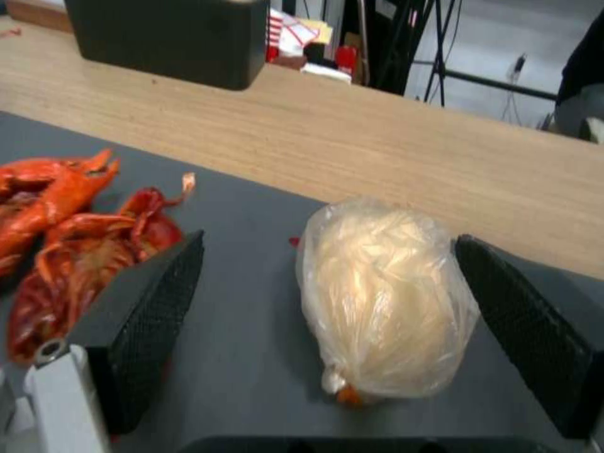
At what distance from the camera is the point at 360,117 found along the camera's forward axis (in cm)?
36.0

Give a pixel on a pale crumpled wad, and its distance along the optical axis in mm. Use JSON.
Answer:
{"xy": [384, 296], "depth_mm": 141}

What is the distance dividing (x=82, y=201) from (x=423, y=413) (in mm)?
212

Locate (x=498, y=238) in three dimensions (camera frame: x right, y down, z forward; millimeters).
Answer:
(160, 5, 245)

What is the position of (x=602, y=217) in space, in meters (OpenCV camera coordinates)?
(0.281, -0.009, 0.282)

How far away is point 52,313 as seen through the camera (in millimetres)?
135

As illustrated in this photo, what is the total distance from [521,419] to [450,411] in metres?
0.038

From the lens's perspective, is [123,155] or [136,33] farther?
[136,33]

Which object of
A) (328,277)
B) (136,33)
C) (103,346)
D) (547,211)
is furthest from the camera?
(136,33)

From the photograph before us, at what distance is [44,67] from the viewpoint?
1.159 feet

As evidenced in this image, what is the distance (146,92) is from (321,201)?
0.230 m

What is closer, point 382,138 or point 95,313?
point 95,313

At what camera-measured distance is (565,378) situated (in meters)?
0.073

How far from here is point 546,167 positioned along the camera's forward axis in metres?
0.334

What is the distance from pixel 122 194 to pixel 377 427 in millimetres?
207

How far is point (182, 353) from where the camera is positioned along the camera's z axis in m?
0.160

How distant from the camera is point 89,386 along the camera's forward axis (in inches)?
2.54

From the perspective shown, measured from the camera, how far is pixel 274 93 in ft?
1.235
